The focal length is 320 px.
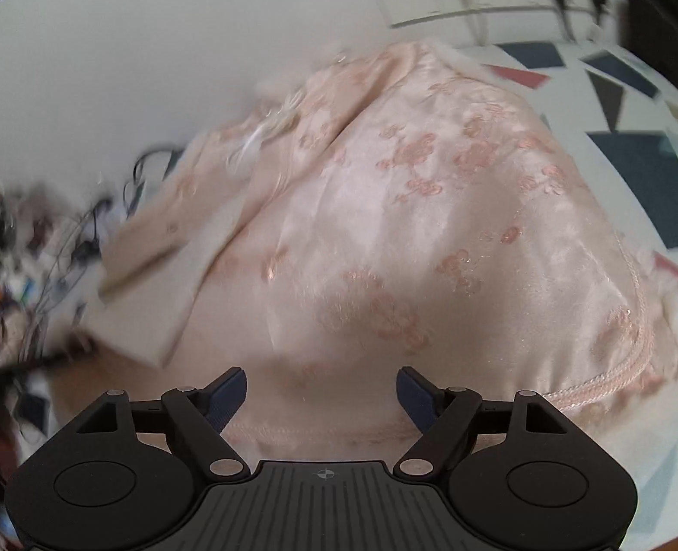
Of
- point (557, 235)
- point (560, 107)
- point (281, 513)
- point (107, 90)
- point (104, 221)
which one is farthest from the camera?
point (104, 221)

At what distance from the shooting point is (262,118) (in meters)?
0.395

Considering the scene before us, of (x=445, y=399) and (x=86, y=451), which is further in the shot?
(x=445, y=399)

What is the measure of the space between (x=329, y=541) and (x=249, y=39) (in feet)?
1.837

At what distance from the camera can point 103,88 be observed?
40.5cm

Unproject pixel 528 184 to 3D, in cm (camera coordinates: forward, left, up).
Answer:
(19.2, -13.1, 6.5)

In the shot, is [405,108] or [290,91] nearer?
[405,108]

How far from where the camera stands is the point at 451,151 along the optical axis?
9.34 inches

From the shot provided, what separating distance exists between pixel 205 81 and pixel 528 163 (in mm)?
497

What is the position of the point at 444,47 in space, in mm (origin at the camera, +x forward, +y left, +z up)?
(318, -134, 285)

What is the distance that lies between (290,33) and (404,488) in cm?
54.3

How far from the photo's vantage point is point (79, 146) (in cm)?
49.1

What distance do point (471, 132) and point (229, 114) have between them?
0.432 m

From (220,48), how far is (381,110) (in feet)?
1.050

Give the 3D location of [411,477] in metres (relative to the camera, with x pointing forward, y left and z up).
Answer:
(0.052, -0.014, -0.038)

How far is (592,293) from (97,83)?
2.396ft

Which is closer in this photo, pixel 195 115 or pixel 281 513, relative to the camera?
pixel 281 513

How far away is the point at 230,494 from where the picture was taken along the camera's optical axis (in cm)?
4.5

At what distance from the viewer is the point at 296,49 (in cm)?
41.8

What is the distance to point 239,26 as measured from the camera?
0.373 metres

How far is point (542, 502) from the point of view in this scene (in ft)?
0.133

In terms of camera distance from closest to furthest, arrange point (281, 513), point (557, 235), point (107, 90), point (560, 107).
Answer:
point (281, 513) → point (557, 235) → point (560, 107) → point (107, 90)

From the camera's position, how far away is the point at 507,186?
0.201 meters
